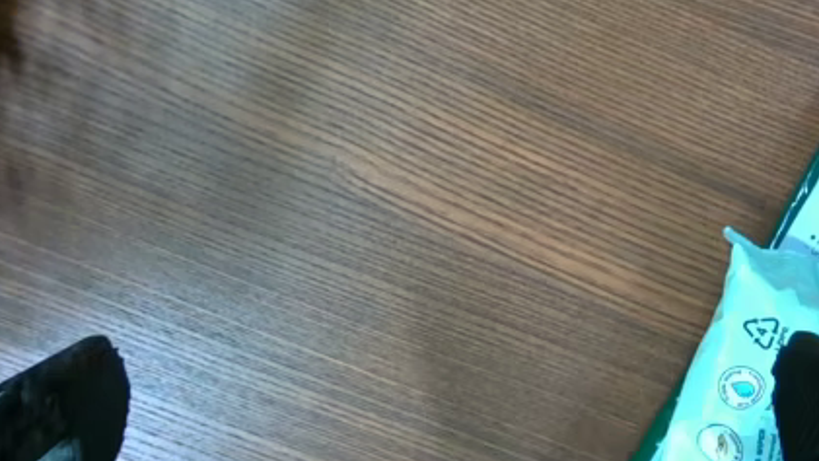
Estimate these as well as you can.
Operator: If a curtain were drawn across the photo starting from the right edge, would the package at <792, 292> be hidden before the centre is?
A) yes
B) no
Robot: A)
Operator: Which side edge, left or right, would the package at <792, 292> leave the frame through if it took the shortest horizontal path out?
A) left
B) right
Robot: B)
